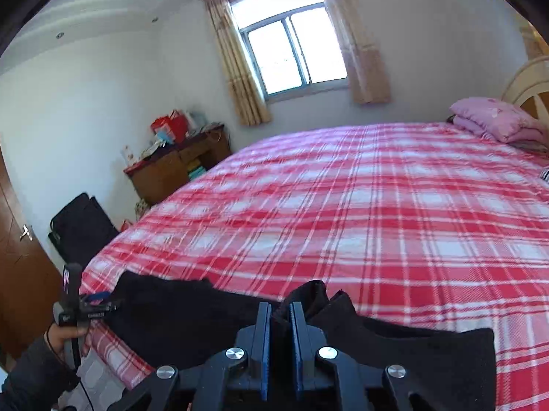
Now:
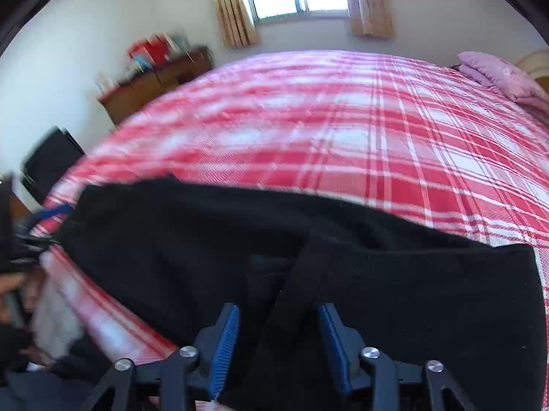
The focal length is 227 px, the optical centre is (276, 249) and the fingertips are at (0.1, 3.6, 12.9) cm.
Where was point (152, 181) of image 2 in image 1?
[190, 282]
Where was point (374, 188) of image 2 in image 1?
[366, 294]
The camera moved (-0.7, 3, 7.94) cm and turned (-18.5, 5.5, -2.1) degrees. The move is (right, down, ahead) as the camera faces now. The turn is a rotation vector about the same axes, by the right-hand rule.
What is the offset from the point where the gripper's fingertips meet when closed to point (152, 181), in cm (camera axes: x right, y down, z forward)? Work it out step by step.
Match in image 1: (190, 282)
Lens distortion: too large to triangulate
Depth by eye ≈ 25.8 cm
Right of the camera ≈ -16.3 cm
Down from the camera ≈ -9.1 cm
From the fingertips = (right, down, depth) - fingertips = (-16.3, -9.1, 25.8) - (0.1, 3.6, 12.9) = (-16.4, -12.7, 12.9) cm
Between the fingers? no
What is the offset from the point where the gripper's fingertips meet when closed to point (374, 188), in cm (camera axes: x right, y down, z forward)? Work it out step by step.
Match in image 1: (366, 294)
Lens distortion: too large to triangulate
Depth by eye ≈ 19.1 cm
Right of the camera ≈ 9.0 cm
Down from the camera ≈ -5.7 cm
From the fingertips = (right, down, depth) - fingertips = (9.0, -5.7, 19.1) - (0.1, 3.6, 12.9) = (8.9, -9.3, 6.2) cm
Between the fingers? no
